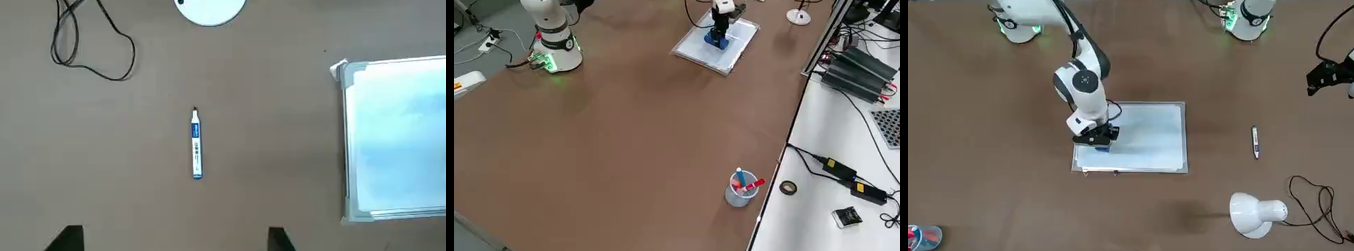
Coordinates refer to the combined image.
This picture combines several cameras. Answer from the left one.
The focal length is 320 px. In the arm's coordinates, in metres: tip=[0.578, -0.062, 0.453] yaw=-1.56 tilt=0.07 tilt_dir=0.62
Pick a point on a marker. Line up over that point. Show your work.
Marker: pixel (195, 142)
Going straight down, the gripper lands at: (203, 138)
Offset right in the picture ≈ -0.014 m
Offset up in the picture ≈ -0.006 m
Picture right, in the arm's axes = (cos(yaw), sin(yaw)) = (cos(-1.56), sin(-1.56)) = (0.011, -1.000)
Picture up, in the arm's axes = (-sin(yaw), cos(yaw)) = (1.000, 0.011)
Move = offset right × picture right + offset up × picture up = -0.014 × (0.011, -1.000) + (-0.006) × (1.000, 0.011) = (-0.006, 0.014) m
Target = tip + move = (0.578, -0.062) + (-0.006, 0.014) = (0.572, -0.048) m
Distance to move = √((-0.006)² + 0.014²) = 0.015 m
Lined up to begin with (within 0.02 m)? 0.015 < 0.02, so yes
